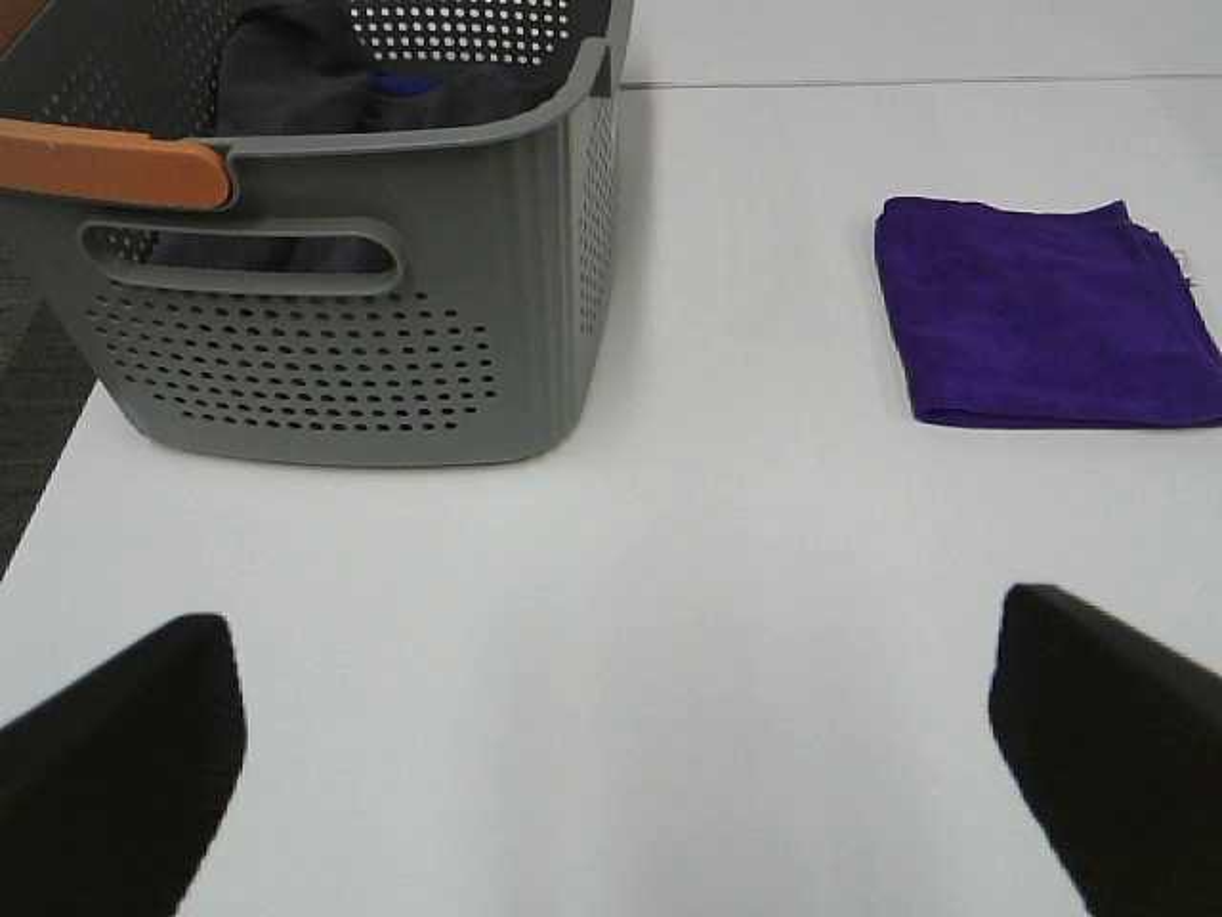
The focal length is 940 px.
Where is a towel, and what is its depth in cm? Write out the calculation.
Position in the image: (1041, 316)
Edge pixels: (888, 313), (1200, 313)
Size in pixels = 1200 - 888 = 312 px
Real size: about 15.4 cm
Depth = focal length * real size / size in pixels = 940 * 15.4 / 312 = 46.4 cm
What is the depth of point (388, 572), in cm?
38.9
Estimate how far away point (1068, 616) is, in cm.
10.5
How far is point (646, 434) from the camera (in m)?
0.437
